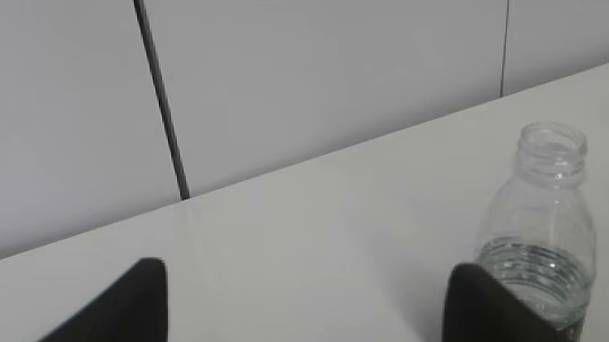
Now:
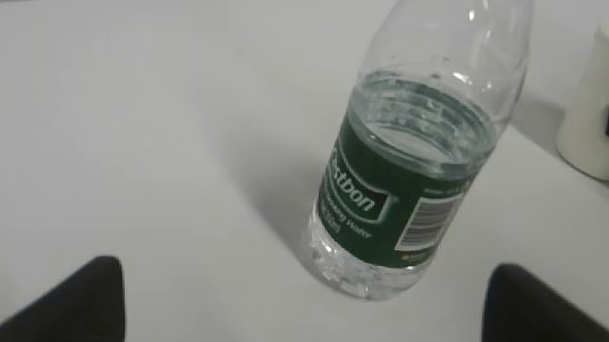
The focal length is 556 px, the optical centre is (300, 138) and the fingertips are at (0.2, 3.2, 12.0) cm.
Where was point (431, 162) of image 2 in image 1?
[551, 308]
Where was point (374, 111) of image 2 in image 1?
[499, 270]
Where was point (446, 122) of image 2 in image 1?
[558, 276]
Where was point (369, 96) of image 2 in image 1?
[491, 260]
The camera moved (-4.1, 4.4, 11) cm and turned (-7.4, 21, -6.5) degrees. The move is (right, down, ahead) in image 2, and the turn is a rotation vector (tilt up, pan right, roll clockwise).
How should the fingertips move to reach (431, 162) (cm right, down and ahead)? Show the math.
Match in image 1: (551, 308)
Lens distortion: small
Corrected for the turn = (551, 308) rotated by (7.4, -21, 6.5) degrees = (314, 234)
Shift in x = 314 - 431 = -117 px
Pixels from centre = 314 - 300 = 14 px
Depth = (focal length · move right - pixels from centre · move ahead) / shift = (556 · (-4.1) - 14 · 11) / (-117) = (-2279.6 - 154) / (-117) = -2433.6 / (-117) = 20.8 cm
Right of the camera = (x - centre x) · depth / focal length = (431 - 300) · 20.8 / 556 = 4.9 cm
Down from the camera = (y - centre y) · depth / focal length = (162 - 138) · 20.8 / 556 = 0.9 cm
From the fingertips = (right, down, depth) - fingertips = (4.9, 0.9, 20.8) - (0.2, 3.2, 12.0) = (4.7, -2.3, 8.8) cm
If I closed now, would that point be between the fingertips? no
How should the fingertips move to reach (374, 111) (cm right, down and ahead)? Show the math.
Match in image 1: (499, 270)
Lens distortion: small
Corrected for the turn = (499, 270) rotated by (7.4, -21, 6.5) degrees = (275, 199)
Shift in x = 275 - 374 = -99 px
Pixels from centre = 275 - 300 = -25 px
Depth = (focal length · move right - pixels from centre · move ahead) / shift = (556 · (-4.1) - (-25) · 11) / (-99) = (-2279.6 - (-275)) / (-99) = -2004.6 / (-99) = 20.2 cm
Right of the camera = (x - centre x) · depth / focal length = (374 - 300) · 20.2 / 556 = 2.7 cm
Down from the camera = (y - centre y) · depth / focal length = (111 - 138) · 20.2 / 556 = -1.0 cm
From the fingertips = (right, down, depth) - fingertips = (2.7, -1.0, 20.2) - (0.2, 3.2, 12.0) = (2.5, -4.2, 8.2) cm
If I closed now, would that point be between the fingertips? no
